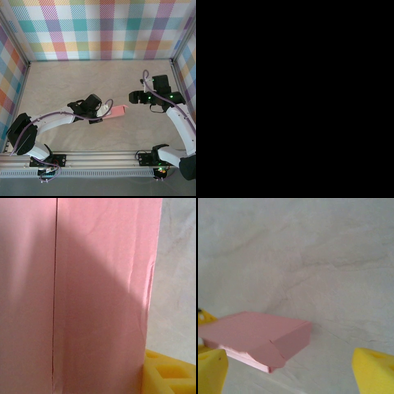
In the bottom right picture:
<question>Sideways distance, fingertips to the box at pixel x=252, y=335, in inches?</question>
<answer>Left 1.8 in</answer>
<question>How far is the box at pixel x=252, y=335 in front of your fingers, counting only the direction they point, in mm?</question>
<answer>93 mm</answer>
